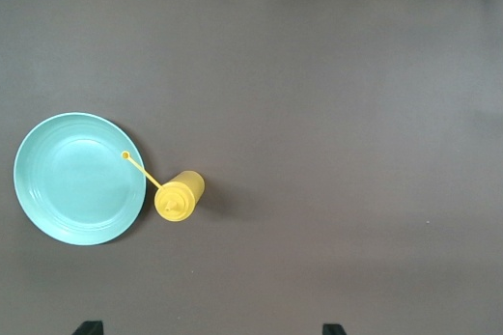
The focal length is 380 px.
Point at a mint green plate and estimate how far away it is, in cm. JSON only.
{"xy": [78, 189], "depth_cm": 57.4}
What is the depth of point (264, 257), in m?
0.59
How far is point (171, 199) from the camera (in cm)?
43.1
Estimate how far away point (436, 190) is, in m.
0.58
